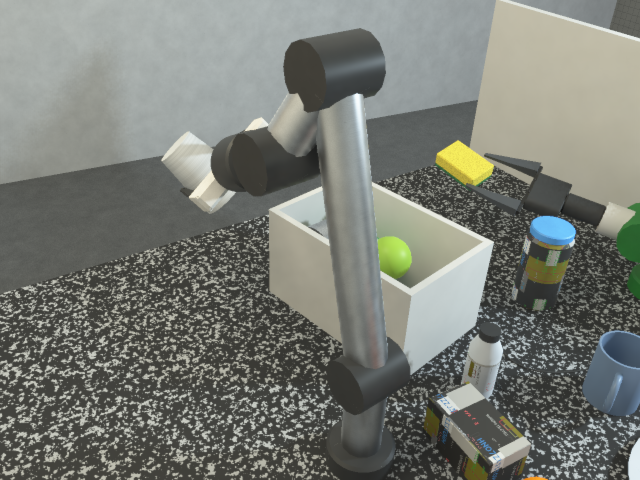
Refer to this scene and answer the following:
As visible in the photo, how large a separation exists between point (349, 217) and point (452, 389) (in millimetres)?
338

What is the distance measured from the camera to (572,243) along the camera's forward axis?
1.042 metres

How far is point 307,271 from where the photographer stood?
1.017 metres

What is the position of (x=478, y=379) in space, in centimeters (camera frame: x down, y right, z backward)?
(20.1, 22.8, -91.0)

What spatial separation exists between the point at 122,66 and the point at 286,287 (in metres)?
1.940

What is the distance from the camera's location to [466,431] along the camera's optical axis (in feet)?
2.611

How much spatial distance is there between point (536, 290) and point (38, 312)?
0.841m

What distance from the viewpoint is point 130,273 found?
1157 mm

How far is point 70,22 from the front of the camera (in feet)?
8.156

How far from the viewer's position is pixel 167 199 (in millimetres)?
2622

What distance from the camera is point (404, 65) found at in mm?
3330

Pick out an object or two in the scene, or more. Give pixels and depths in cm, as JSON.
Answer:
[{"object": "mug", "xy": [614, 375], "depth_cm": 88.2}, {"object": "sponge", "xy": [464, 164], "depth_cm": 119.4}]

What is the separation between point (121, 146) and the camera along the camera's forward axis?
2.842 m

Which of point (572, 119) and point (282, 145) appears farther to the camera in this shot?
point (572, 119)

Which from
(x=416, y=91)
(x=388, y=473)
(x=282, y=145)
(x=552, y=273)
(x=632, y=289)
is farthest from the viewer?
(x=416, y=91)

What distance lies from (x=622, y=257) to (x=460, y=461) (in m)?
0.661

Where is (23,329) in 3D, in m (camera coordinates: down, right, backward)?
(0.145, -0.480, -1.023)

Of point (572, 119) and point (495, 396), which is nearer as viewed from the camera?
point (495, 396)
